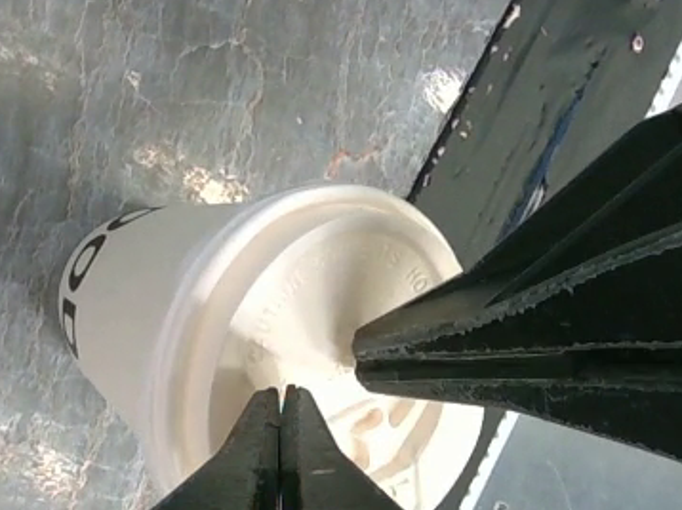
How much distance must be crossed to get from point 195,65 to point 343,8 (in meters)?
0.068

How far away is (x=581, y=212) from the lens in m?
0.147

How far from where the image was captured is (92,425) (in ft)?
0.816

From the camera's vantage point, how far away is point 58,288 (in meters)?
0.236

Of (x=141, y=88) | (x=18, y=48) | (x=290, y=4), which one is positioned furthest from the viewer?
(x=290, y=4)

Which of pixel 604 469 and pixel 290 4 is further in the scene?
pixel 604 469

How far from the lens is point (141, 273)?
173 mm

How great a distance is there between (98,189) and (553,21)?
0.763 ft

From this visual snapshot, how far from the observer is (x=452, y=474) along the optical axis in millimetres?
180

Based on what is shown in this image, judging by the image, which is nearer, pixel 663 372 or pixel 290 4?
pixel 663 372

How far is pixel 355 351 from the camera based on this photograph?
6.14 inches

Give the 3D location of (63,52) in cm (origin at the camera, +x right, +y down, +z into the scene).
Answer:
(-8.6, -6.3, 23.0)

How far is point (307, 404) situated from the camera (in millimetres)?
131

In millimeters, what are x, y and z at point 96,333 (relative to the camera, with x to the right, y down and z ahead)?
(-65, 21, 193)

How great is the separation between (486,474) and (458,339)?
0.268 m

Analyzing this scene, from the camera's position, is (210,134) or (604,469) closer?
(210,134)

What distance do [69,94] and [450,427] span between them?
6.05 inches

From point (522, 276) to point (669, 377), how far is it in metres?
0.037

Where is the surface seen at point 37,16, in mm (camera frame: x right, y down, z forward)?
(-92, -72, 224)

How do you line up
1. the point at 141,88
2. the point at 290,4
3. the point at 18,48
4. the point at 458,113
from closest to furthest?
the point at 18,48, the point at 141,88, the point at 290,4, the point at 458,113

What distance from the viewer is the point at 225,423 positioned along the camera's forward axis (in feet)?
0.469

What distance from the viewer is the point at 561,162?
1.242 ft

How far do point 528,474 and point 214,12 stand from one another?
0.283 meters
